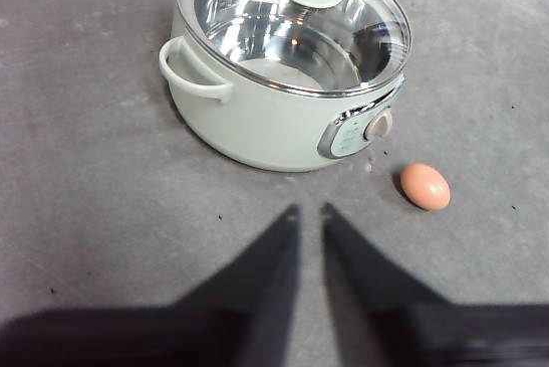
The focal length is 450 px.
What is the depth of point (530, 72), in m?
0.732
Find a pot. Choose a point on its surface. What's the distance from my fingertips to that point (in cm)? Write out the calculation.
Where the fingertips would meet: at (310, 218), depth: about 13.3 cm
Pot: at (254, 127), depth: about 40.8 cm
Forward = object depth - fingertip depth = 40.8 - 13.3 = 27.5 cm
Right of the fingertips: about -5.0 cm
Down from the fingertips: about -2.6 cm
Straight-line distance = sqrt(forward^2 + right^2 + down^2) = sqrt(27.5^2 + (-5.0)^2 + (-2.6)^2) = 28.1 cm
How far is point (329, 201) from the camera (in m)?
0.480
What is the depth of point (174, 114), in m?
0.499
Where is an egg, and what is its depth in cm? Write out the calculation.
Pixel: (427, 186)
Edge pixels: (406, 163), (440, 209)
Apparent size = sqrt((440 - 406)^2 + (209 - 163)^2) = 57 px
Physical size: about 6.0 cm
Distance from the camera = focal length * physical size / apparent size = 450 * 6.0 / 57 = 47.4 cm
